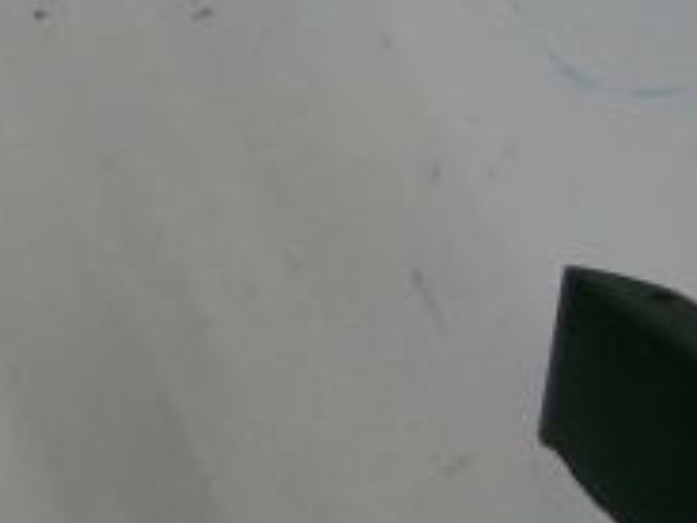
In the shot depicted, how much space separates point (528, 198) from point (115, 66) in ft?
0.354

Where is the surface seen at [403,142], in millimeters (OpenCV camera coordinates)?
(12, -30, 213)

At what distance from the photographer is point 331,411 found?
7.64 inches

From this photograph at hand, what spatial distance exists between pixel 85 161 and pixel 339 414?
0.085m

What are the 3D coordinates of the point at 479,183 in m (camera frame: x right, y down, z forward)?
(0.031, -0.019, 0.217)

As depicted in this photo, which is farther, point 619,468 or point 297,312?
point 297,312

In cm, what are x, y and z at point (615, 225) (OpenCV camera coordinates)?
(6.5, -0.9, 22.5)

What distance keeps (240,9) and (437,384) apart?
105mm

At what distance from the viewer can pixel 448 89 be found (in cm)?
22.0

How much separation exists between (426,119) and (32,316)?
109mm

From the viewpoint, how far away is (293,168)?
20.4 cm

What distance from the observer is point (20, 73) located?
0.188m

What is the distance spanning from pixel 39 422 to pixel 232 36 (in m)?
0.106

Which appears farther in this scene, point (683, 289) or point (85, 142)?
point (683, 289)

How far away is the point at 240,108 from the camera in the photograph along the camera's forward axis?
0.203m

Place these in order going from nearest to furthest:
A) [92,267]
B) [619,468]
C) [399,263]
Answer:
1. [619,468]
2. [92,267]
3. [399,263]

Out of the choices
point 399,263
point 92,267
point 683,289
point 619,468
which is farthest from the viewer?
point 683,289

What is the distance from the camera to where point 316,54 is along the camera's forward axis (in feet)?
0.694

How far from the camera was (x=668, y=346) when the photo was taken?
0.296 ft

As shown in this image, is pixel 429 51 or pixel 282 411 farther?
pixel 429 51

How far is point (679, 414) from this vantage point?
0.291 ft

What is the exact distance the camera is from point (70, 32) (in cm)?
19.4

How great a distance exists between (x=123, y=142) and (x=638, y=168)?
0.431 ft
